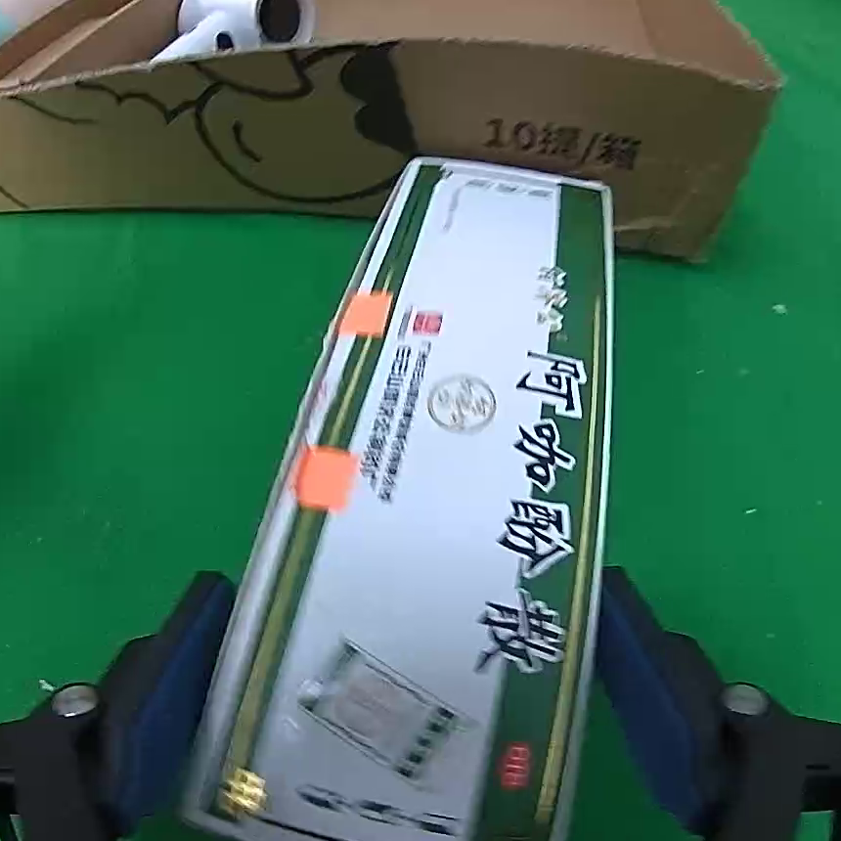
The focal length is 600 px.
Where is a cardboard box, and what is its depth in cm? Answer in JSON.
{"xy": [393, 722], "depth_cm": 8.8}
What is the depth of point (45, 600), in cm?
13.3
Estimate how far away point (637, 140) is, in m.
0.158
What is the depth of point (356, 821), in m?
0.078
